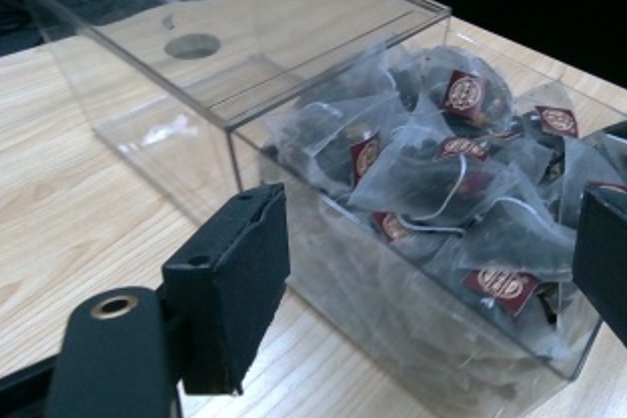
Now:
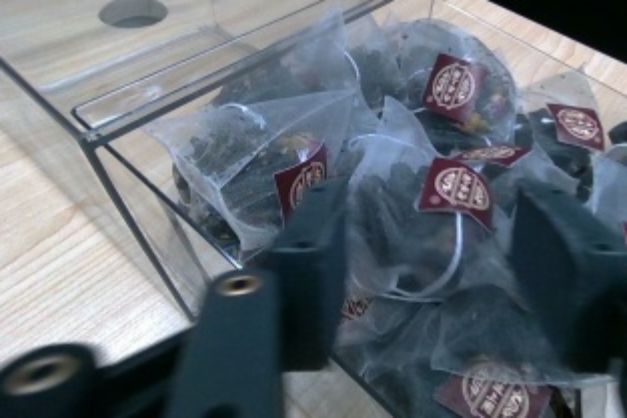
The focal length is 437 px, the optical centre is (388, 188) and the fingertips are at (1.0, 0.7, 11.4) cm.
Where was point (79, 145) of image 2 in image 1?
[219, 130]
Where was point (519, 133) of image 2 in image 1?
[514, 126]
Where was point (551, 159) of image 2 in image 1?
[536, 141]
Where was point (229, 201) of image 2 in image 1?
[320, 164]
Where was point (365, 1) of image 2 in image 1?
[397, 34]
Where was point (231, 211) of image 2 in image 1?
[322, 170]
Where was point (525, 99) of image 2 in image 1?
[519, 104]
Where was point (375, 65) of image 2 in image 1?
[405, 80]
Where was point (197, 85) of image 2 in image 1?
[287, 93]
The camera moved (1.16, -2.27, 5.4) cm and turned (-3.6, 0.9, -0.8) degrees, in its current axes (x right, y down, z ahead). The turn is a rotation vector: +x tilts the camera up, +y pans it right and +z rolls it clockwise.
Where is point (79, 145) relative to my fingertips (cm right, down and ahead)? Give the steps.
In image 1: (219, 130)
Lens distortion: small
With the camera's turn undone = (219, 130) rotated by (3.6, -0.9, 0.8) degrees = (210, 99)
Disparity in x = 210 - 79 = 131 px
Pixels from centre = 210 - 388 = -178 px
Depth = (focal length · move right - pixels from centre · move ahead) / disparity = (437 · 1.16 - (-178) · 5.4) / 131 = (506.92 - (-961.2)) / 131 = 1468.12 / 131 = 11.2 cm
Right of the camera = (x - centre x) · depth / focal length = (79 - 388) · 11.2 / 437 = -7.9 cm
Down from the camera = (y - centre y) · depth / focal length = (145 - 188) · 11.2 / 437 = -1.1 cm
From the fingertips = (right, down, depth) - fingertips = (-7.9, -1.1, 11.2) - (1.0, 0.7, 11.4) = (-8.9, -1.8, -0.2) cm
Between the fingers? no
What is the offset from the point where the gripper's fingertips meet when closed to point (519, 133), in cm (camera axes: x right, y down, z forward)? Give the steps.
In image 1: (514, 126)
Lens distortion: small
With the camera's turn undone = (514, 126) rotated by (3.6, -0.9, 0.8) degrees = (509, 100)
Disparity in y = 100 - 133 = -33 px
Pixels from centre = 100 - 188 = -88 px
Depth = (focal length · move down - pixels from centre · move ahead) / disparity = (437 · (-2.27) - (-88) · 5.4) / (-33) = (-991.99 - (-475.2)) / (-33) = -516.79 / (-33) = 15.7 cm
Right of the camera = (x - centre x) · depth / focal length = (519 - 388) · 15.7 / 437 = 4.7 cm
Down from the camera = (y - centre y) · depth / focal length = (133 - 188) · 15.7 / 437 = -2.0 cm
From the fingertips = (right, down, depth) - fingertips = (4.7, -2.0, 15.7) - (1.0, 0.7, 11.4) = (3.7, -2.7, 4.3) cm
Between the fingers? no
